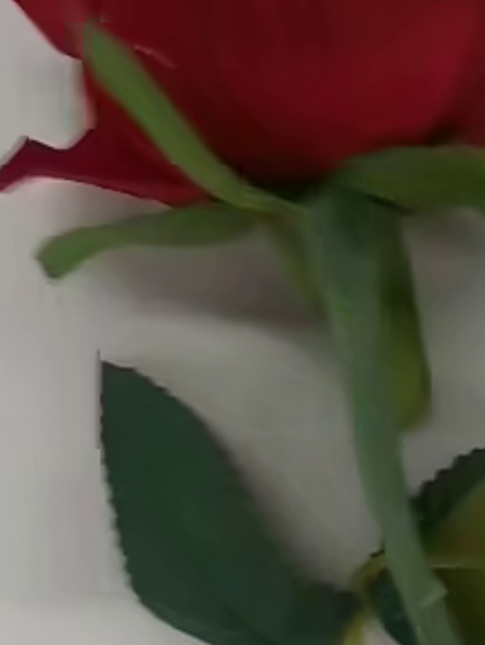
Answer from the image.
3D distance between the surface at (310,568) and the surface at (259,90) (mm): 83
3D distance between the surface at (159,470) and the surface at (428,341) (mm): 45
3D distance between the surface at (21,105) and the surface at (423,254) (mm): 65
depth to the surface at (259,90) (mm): 77
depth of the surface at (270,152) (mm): 83
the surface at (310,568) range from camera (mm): 135
